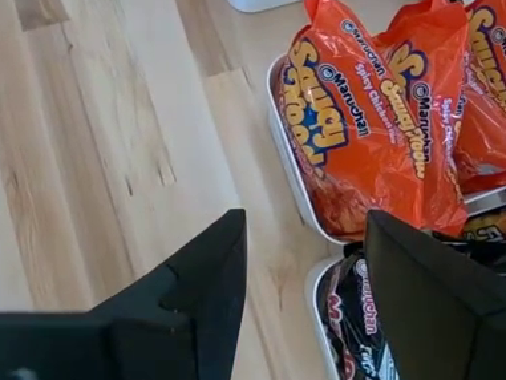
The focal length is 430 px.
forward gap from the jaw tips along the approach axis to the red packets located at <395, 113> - 126 mm
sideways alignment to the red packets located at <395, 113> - right 58 mm
